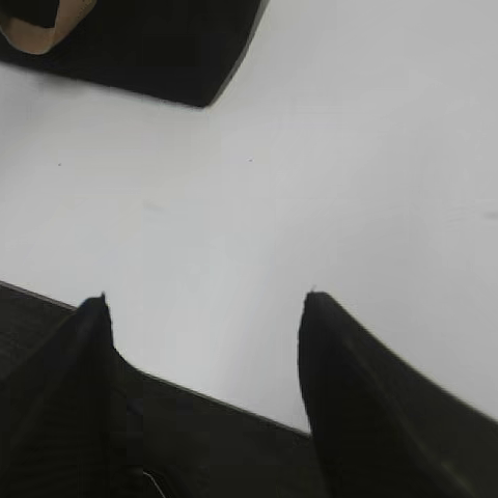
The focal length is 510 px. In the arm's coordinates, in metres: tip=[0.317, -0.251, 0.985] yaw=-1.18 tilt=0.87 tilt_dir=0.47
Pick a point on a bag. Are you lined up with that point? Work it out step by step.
Bag: pixel (147, 48)
Where the gripper would land if lowered vertically: (233, 417)
Offset right in the image ≈ -0.051 m
Offset up in the image ≈ 0.248 m
Image right, in the arm's axes = (cos(yaw), sin(yaw)) = (cos(-1.18), sin(-1.18)) = (0.381, -0.925)
Image up, in the arm's axes = (-sin(yaw), cos(yaw)) = (0.925, 0.381)
Move = offset right * image right + offset up * image up = -0.051 * (0.381, -0.925) + 0.248 * (0.925, 0.381) = (0.210, 0.142) m
Goal = tip + move = (0.317, -0.251) + (0.210, 0.142) = (0.527, -0.109) m
Length of the move = sqrt(0.210^2 + 0.142^2) = 0.254 m
Lined up (within 0.02 m)? 0.254 >= 0.02, so no
